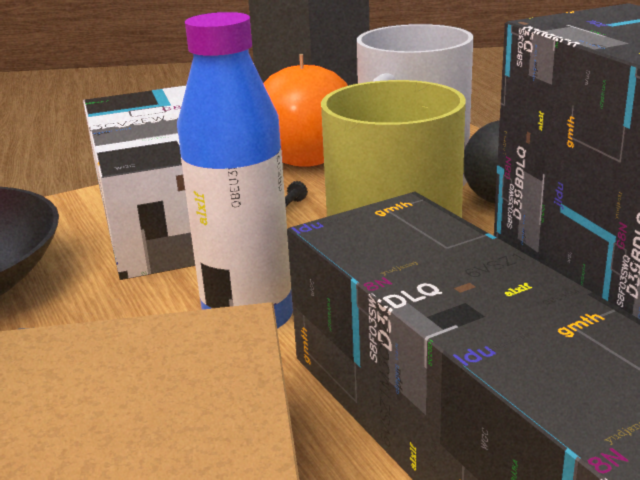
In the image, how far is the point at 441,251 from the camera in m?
0.352

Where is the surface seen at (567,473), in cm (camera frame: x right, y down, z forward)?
(7.3, 6.9, 24.3)

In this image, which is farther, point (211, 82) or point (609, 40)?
point (211, 82)

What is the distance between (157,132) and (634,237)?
1.057ft

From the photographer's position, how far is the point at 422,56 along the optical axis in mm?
534

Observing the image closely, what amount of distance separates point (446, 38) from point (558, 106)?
286mm

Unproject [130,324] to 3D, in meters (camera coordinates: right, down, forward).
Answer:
(-0.080, 0.035, 0.348)

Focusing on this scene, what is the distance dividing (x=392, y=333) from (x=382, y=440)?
2.34 inches

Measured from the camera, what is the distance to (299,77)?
60.5 centimetres

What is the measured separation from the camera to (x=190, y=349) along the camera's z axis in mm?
329

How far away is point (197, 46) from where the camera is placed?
377 mm

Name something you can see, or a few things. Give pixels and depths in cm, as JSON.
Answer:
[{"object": "bottle", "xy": [233, 171], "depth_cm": 39.2}]

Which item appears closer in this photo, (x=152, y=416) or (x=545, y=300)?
(x=152, y=416)

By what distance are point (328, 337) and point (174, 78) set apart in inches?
132.45

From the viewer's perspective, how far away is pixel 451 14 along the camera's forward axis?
12.230 feet

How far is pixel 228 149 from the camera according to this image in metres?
0.387

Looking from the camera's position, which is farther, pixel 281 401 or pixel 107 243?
pixel 107 243

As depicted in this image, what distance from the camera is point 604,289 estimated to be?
320 mm
